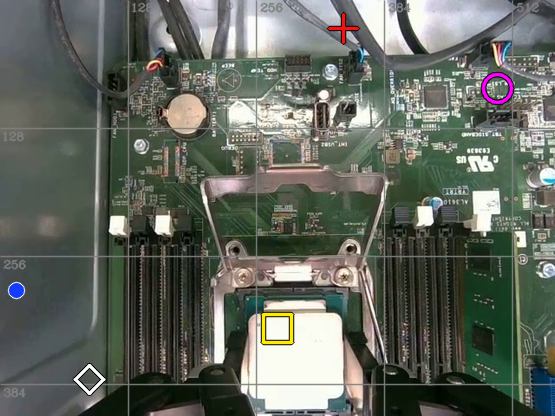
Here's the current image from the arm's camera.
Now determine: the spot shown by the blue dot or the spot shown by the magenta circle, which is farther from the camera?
The spot shown by the magenta circle is further.
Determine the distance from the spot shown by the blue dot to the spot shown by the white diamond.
Just about 0.063 m.
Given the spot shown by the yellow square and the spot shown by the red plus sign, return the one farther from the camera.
The spot shown by the red plus sign is the more distant one.
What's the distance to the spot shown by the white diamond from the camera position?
Approximately 0.154 m.
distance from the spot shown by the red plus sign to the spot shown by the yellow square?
Straight line: 0.160 m.
